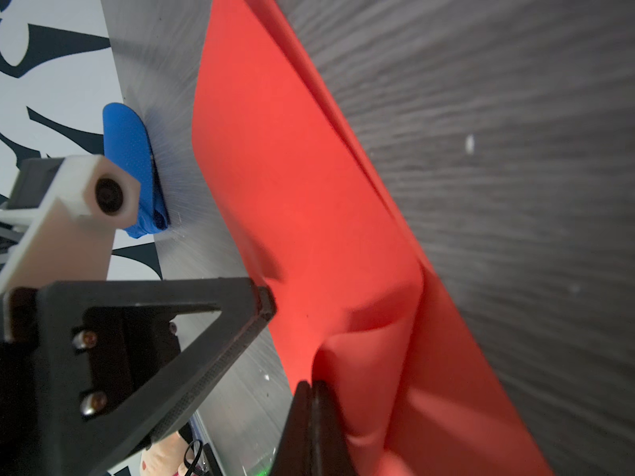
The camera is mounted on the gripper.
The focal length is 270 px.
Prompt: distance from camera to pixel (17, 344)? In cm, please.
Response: 9.1 cm

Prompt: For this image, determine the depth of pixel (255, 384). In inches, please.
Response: 7.0 in

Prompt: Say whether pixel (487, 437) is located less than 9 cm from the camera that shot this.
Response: yes

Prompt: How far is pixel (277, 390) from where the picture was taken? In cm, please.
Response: 15.0 cm

